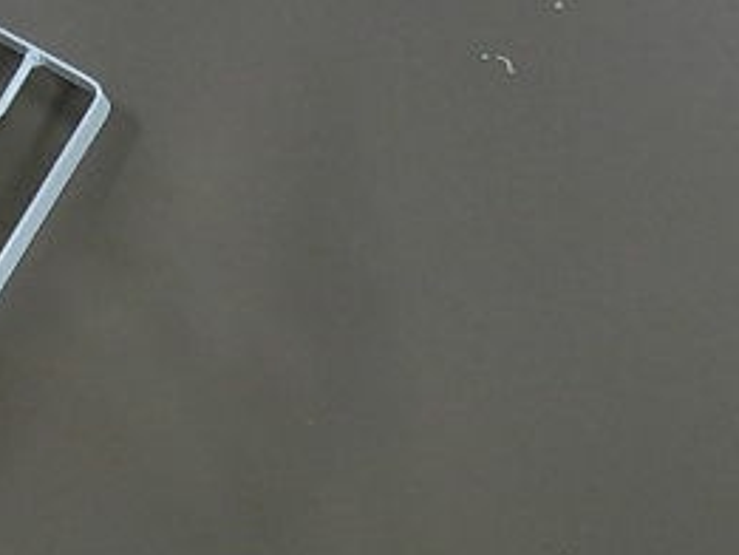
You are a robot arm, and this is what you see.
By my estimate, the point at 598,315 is 41.2 cm from the camera.
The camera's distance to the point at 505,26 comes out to 43.1 cm.
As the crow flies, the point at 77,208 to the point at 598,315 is 16.8 cm.
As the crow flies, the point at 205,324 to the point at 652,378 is 13.9 cm.
